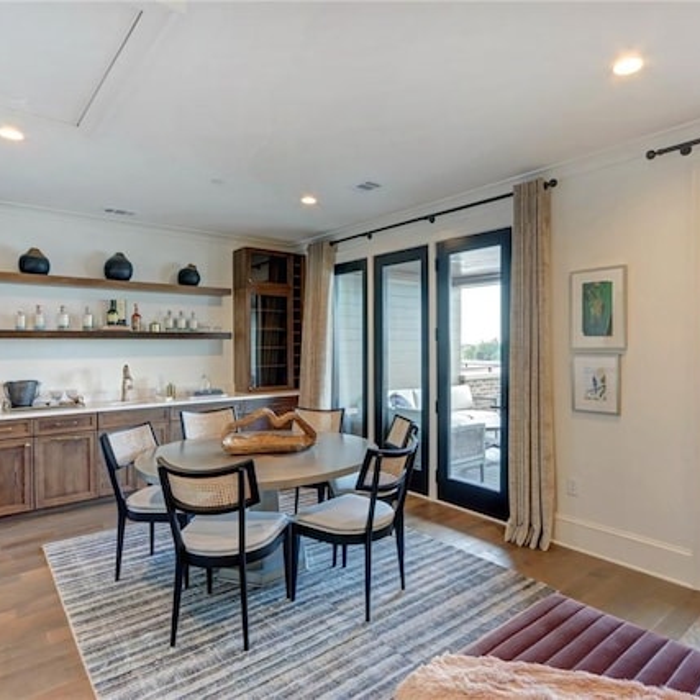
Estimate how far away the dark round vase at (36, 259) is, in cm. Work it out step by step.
Opposite edges: (17, 263), (50, 263)
True span: about 29.7 cm
Span in pixels = 50 - 17 = 33 px
Focal length: about 500 px
Distance from the camera = focal length * true span / span in pixels = 500 * 29.7 / 33 = 450.0 cm
